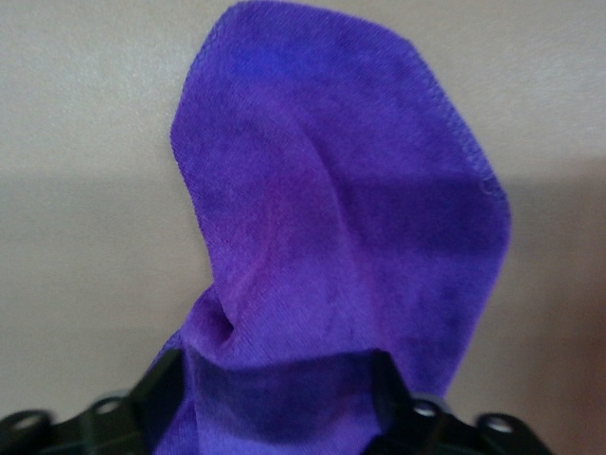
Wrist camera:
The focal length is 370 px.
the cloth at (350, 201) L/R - right
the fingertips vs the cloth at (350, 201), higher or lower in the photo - lower
